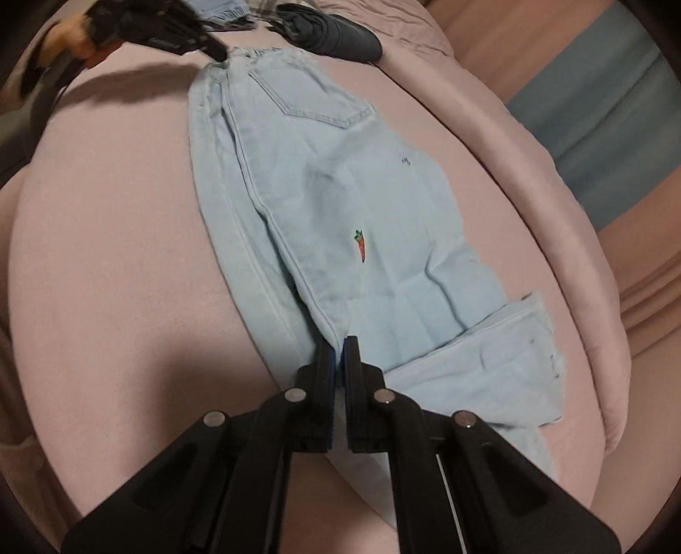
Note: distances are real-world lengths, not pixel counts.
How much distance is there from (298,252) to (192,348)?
7.3 centimetres

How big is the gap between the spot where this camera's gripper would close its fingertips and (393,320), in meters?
0.042

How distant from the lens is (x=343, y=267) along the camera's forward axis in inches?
5.77

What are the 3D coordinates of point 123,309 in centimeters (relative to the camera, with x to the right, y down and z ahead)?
(-10.3, 1.3, 9.1)

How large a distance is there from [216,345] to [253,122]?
16.3cm

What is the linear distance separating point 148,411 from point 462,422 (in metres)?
0.121

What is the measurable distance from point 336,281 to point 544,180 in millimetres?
446

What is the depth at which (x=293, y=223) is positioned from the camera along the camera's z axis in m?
0.145

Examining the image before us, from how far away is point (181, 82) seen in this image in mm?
176

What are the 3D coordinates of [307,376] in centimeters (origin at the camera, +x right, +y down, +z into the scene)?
(-1.3, 3.4, 9.2)

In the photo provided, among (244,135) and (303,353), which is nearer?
(303,353)

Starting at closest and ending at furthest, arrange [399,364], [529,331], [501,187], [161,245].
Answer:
[161,245], [399,364], [529,331], [501,187]

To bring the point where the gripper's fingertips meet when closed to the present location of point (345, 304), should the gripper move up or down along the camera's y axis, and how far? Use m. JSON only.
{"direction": "up", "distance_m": 0.024}

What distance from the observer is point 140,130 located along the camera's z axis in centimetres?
13.3

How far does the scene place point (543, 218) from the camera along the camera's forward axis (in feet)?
1.089

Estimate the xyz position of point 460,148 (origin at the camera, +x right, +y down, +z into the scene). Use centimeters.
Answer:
(20.7, -23.2, 38.0)

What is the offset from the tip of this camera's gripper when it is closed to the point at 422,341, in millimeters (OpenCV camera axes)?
(50, 2, 31)

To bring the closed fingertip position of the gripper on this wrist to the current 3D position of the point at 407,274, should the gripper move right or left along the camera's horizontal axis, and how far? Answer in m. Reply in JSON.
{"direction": "right", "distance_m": 0.043}

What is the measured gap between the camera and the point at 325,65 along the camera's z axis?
0.343 m

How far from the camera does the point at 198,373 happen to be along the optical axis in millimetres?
101

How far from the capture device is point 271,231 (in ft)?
0.453

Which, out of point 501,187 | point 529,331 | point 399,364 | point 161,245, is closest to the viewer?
point 161,245

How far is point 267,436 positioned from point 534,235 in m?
0.473

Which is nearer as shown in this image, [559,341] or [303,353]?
[303,353]

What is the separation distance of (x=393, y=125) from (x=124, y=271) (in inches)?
13.25

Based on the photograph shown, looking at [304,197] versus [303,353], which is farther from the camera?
[304,197]

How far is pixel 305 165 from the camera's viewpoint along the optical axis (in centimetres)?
17.0
